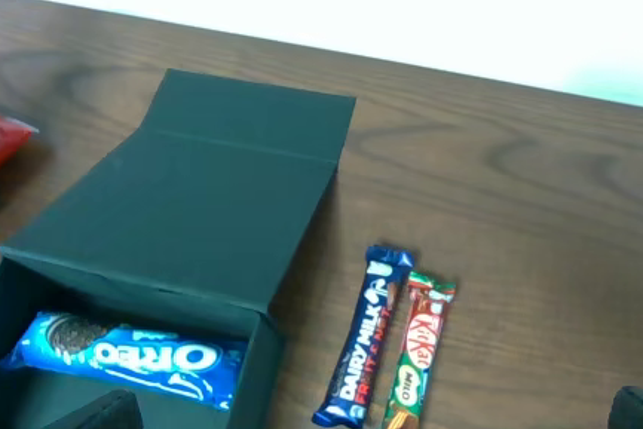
axial distance tip to the lid at (183, 217): 277 millimeters.
left/right shift for the dark blue packet at (345, 407): Left 18 millimeters.
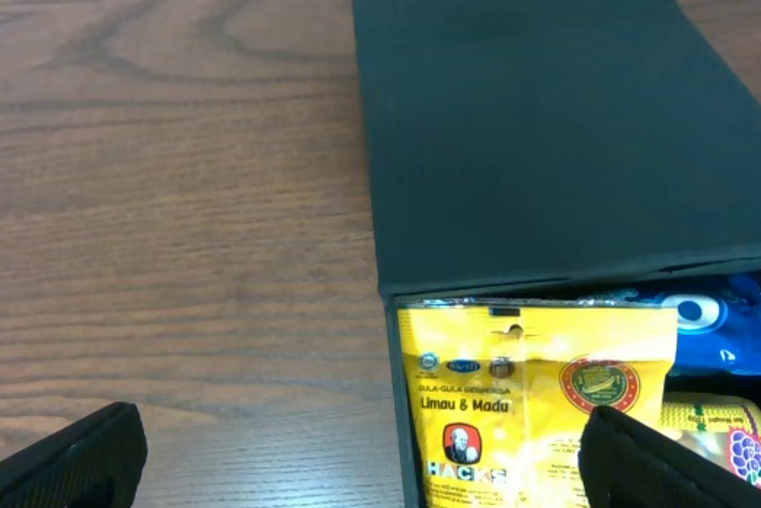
axial distance tip to the blue packet at (735, 342): 117 millimeters.
left/right shift for the lid: Right 110 millimeters.
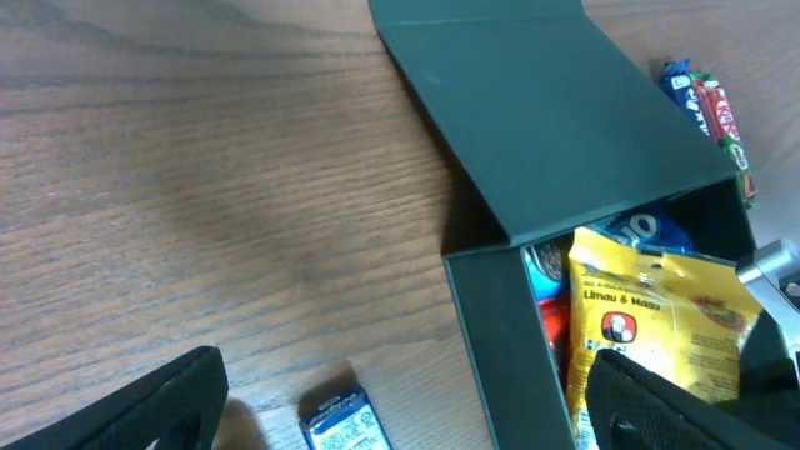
axial distance tip to the lid: 182 millimeters.
left/right shift for the blue packet at (343, 429): Left 32 millimeters.
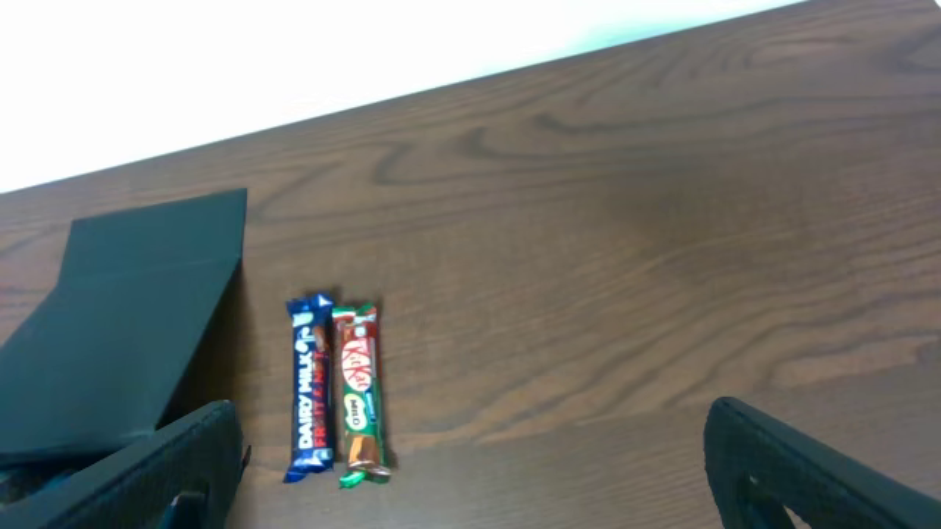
axial distance tip to the dark blue packet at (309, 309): 280 millimeters.
left/right shift for the dark blue packet: Left 135 millimeters.
